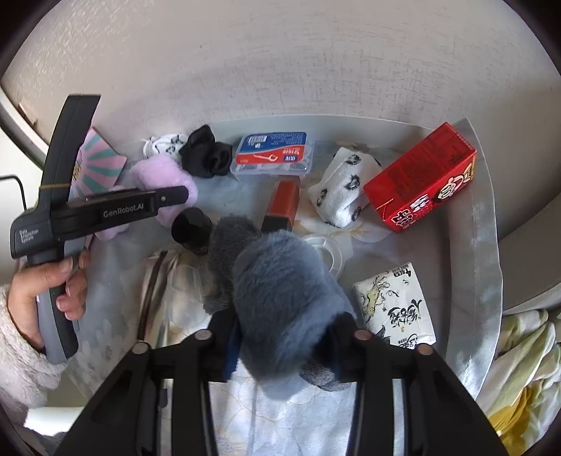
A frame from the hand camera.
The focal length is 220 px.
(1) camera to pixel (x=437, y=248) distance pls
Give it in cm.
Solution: 15 cm
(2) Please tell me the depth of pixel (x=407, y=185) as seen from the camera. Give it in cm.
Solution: 12 cm
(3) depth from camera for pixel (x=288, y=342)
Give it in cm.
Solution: 8 cm
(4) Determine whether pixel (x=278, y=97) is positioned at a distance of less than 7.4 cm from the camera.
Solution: No
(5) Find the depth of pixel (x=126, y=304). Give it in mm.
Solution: 181 mm
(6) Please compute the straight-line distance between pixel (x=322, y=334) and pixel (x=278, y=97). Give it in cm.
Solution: 19 cm
